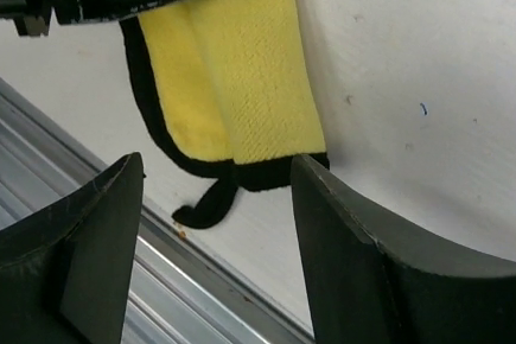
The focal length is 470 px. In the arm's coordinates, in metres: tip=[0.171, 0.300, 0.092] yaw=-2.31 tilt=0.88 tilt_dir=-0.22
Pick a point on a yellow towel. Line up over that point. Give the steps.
Yellow towel: pixel (217, 65)
Spot straight below the gripper: (281, 137)
Error right in the image ≈ -0.031 m
Error up in the image ≈ 0.029 m
Image right, in the arm's axes = (cos(yaw), sin(yaw)) = (cos(-2.31), sin(-2.31)) = (-0.674, -0.739)
Image up, in the arm's axes = (-sin(yaw), cos(yaw)) = (0.739, -0.674)
Move = error right × image right + error up × image up = -0.031 × (-0.674, -0.739) + 0.029 × (0.739, -0.674) = (0.042, 0.003) m
Goal = tip + move = (0.171, 0.300) + (0.042, 0.003) = (0.213, 0.303) m
Length of the move = √(0.042² + 0.003²) = 0.042 m
Lined up to begin with (within 0.02 m)? 0.042 ≥ 0.02, so no
